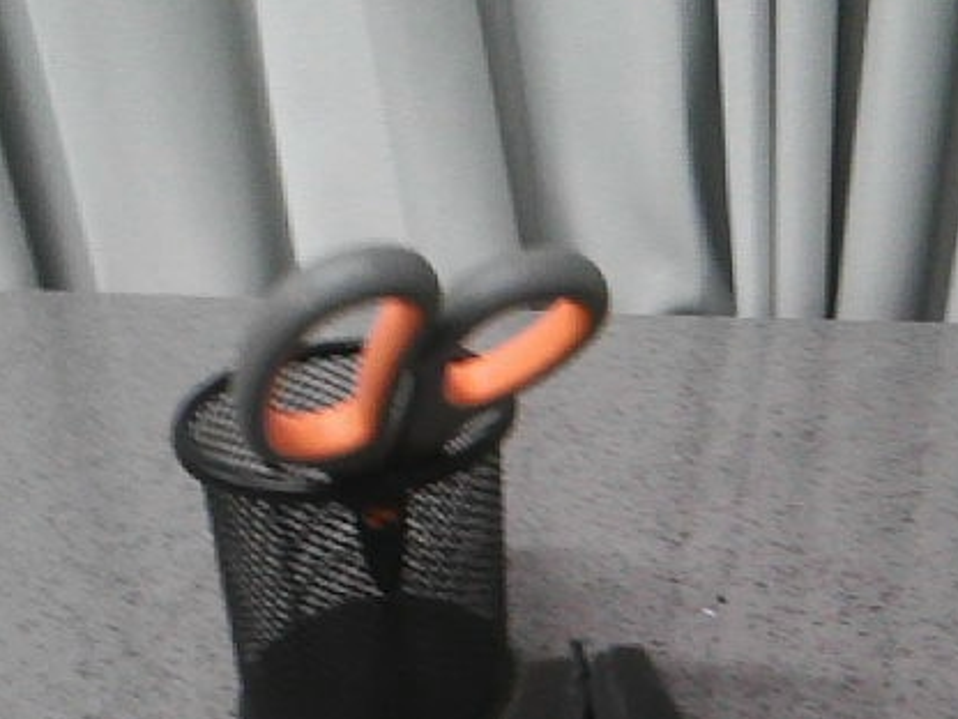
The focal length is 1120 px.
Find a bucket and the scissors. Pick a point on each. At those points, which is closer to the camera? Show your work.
Bucket: pixel (358, 574), depth ≈ 27.7 cm
Scissors: pixel (411, 356), depth ≈ 22.8 cm
Depths: 22.8 < 27.7
Answer: scissors
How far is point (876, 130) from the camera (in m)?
0.56
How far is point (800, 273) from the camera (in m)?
0.60
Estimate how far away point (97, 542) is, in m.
0.41
